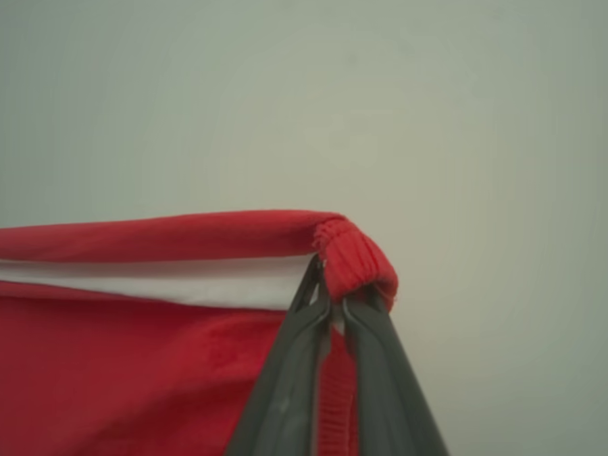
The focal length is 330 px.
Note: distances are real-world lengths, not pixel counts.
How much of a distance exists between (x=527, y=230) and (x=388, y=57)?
21.4cm

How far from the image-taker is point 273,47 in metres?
0.368

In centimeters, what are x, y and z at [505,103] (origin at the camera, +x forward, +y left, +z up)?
(28.8, -18.4, 11.5)

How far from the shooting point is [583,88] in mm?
265

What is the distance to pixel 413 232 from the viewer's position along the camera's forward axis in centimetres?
31.0

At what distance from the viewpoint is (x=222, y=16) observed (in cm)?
38.6

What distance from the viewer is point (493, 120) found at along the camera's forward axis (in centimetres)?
29.1

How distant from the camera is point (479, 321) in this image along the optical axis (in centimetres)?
28.8

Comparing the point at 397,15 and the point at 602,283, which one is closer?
the point at 602,283

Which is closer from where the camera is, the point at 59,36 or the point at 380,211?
the point at 380,211

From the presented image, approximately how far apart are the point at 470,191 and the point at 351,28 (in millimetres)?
203

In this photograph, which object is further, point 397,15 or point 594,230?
point 397,15

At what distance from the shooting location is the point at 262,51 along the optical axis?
37.0 centimetres

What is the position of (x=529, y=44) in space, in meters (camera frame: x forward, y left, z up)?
(0.288, -0.207, 0.170)

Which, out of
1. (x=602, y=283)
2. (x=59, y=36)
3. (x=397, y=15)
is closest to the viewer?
(x=602, y=283)

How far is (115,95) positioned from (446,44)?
0.367 meters

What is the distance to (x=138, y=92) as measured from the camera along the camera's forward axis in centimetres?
41.0

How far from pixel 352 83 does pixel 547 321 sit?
0.295 metres

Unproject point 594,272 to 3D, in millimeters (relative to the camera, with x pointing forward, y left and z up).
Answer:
(258, -259, -38)

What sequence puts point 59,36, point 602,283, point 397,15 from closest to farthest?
point 602,283 < point 397,15 < point 59,36

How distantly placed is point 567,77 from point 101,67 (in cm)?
49.4

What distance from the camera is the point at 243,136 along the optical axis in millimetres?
368

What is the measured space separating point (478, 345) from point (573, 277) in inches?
4.15
